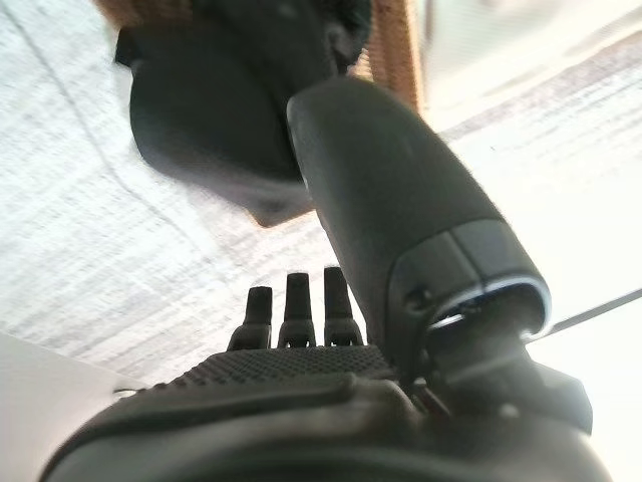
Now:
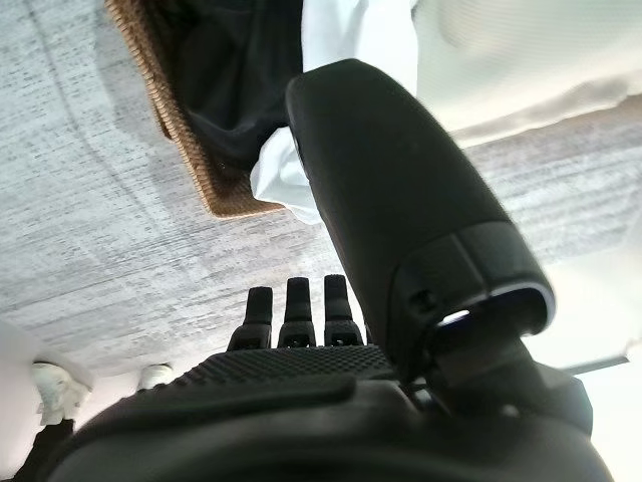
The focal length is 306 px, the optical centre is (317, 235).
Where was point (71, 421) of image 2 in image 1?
hidden
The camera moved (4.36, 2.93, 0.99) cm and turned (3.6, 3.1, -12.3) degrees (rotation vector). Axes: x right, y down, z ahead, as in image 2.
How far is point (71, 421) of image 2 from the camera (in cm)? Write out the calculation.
Same point in image 1: hidden, so can't triangulate
Depth by eye ≈ 89.9 cm
